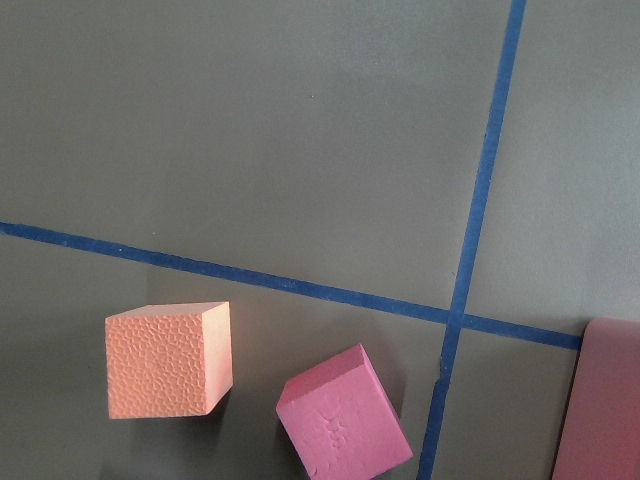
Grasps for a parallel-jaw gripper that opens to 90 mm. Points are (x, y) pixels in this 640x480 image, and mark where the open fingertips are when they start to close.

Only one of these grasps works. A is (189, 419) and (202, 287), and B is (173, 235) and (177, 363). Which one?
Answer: A

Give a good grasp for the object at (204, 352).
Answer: [[168, 418], [173, 290]]

